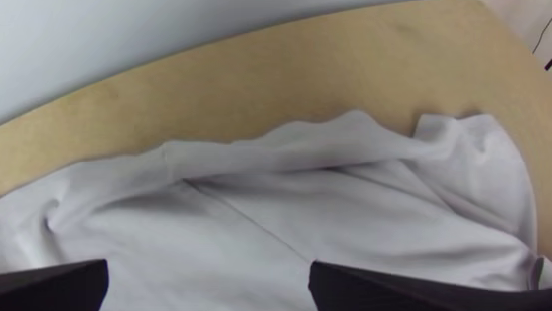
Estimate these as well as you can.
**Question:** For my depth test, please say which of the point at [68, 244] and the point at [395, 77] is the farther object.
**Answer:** The point at [395, 77]

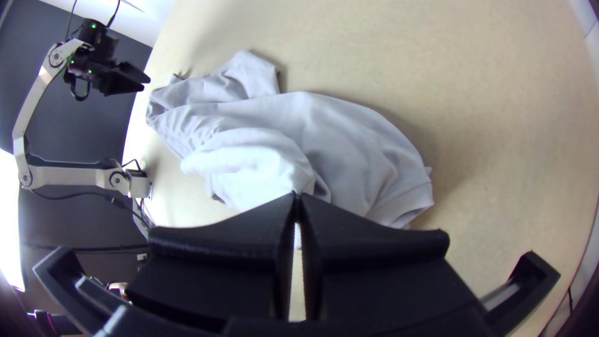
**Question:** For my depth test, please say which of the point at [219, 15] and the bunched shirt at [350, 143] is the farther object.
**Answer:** The point at [219, 15]

